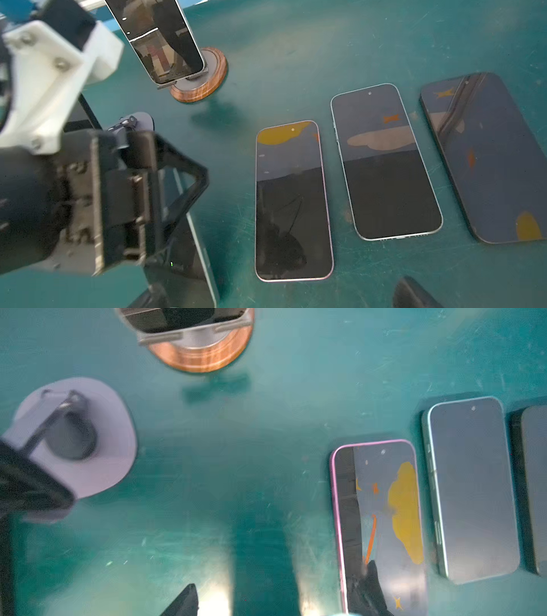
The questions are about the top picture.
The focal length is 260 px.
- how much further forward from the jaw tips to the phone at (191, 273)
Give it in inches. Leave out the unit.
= 3
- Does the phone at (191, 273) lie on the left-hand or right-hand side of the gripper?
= left
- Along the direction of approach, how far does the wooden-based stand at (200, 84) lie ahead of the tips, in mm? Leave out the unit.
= 292
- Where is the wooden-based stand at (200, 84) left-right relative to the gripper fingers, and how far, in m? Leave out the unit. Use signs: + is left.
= 0.10
